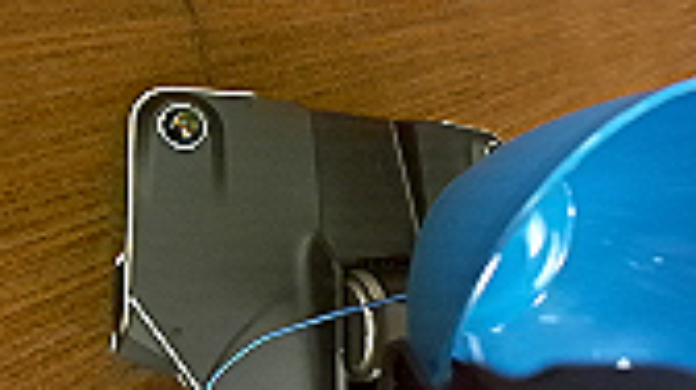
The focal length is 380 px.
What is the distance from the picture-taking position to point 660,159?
0.145 meters

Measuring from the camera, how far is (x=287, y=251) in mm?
475

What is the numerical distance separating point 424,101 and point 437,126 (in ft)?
1.097

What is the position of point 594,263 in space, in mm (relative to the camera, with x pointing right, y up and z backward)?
(114, -32, -174)

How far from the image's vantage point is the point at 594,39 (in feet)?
3.851

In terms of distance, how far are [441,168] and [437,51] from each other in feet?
1.549

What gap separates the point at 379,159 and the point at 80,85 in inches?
21.61

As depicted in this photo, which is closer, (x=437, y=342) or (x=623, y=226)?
(x=437, y=342)

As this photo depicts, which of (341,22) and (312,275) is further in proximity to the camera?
(341,22)

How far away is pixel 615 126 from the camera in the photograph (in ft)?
0.362

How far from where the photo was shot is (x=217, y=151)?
1.554 feet

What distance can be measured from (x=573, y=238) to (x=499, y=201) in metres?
0.082

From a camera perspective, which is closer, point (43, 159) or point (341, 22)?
point (43, 159)

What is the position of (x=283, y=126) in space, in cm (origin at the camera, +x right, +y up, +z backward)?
(-8.9, 9.5, -52.3)

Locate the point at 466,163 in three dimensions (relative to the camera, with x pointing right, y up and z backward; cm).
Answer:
(21.0, 5.5, -66.8)

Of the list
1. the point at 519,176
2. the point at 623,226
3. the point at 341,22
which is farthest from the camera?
the point at 341,22

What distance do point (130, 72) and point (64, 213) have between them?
28.2cm

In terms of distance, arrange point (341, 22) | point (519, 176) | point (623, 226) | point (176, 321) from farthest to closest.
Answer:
1. point (341, 22)
2. point (176, 321)
3. point (623, 226)
4. point (519, 176)

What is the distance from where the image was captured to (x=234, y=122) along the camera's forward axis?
493 millimetres

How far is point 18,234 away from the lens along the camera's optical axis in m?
0.609

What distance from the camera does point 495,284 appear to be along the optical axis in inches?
6.86

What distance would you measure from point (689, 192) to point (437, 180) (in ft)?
1.590

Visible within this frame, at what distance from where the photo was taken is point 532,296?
7.15 inches
